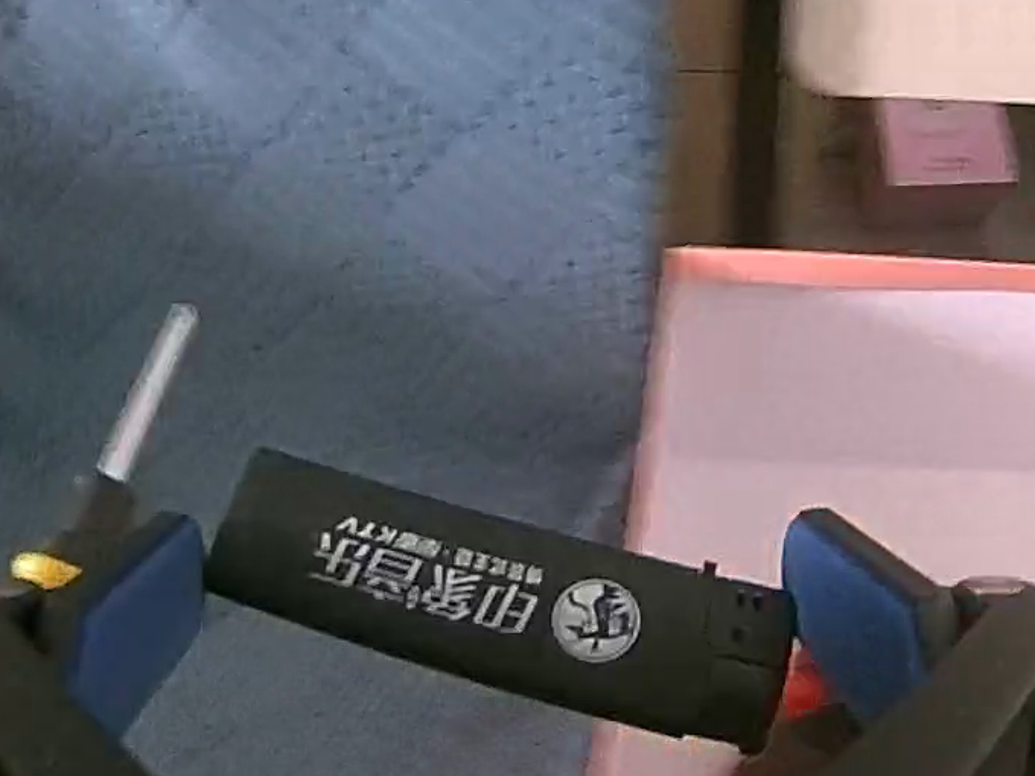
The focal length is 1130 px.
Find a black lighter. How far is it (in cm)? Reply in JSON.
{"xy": [501, 613], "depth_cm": 11.8}
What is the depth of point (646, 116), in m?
0.406
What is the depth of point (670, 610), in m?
0.117
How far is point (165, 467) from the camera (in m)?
0.521
